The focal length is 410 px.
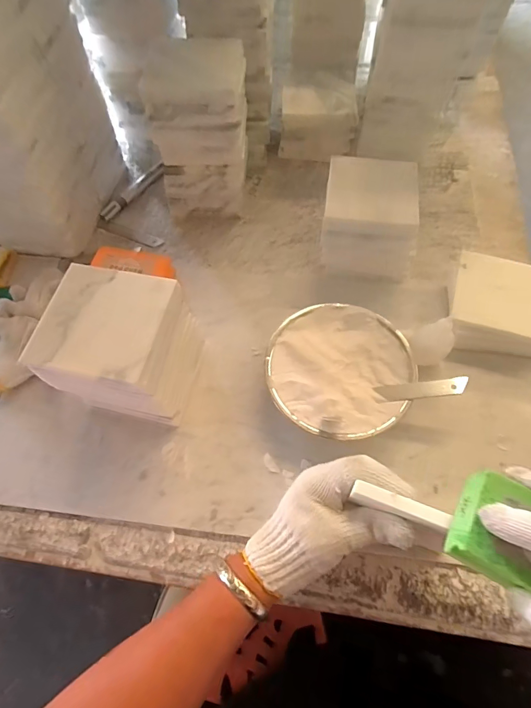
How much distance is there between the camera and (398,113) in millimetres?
560

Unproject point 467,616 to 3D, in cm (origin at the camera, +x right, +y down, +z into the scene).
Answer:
(17.6, 23.0, 35.7)

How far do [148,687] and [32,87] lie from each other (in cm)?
54.9

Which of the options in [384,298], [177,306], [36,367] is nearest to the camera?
[36,367]

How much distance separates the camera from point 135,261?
50.5 cm

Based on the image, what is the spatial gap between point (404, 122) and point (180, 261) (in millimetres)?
368

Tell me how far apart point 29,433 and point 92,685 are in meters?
0.254

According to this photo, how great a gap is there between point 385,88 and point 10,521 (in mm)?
670

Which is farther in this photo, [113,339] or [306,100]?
[306,100]

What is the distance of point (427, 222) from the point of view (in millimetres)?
563

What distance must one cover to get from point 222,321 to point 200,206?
0.591 feet

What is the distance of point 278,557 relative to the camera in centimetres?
31.6

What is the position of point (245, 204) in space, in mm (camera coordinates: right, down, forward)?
(-28, -215, 588)

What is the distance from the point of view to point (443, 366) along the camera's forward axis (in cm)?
44.6

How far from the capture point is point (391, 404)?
1.305 ft

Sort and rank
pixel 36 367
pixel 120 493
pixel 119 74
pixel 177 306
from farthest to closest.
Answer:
pixel 119 74 > pixel 120 493 > pixel 177 306 > pixel 36 367

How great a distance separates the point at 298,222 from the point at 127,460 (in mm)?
384

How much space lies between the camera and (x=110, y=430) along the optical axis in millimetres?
438

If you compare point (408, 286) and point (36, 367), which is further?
point (408, 286)

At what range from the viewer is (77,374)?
32.5 cm

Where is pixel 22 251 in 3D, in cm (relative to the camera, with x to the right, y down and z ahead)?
(-32.6, -13.8, 54.7)

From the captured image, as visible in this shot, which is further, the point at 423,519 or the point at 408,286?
the point at 408,286

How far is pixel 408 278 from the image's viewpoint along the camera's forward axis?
524 mm
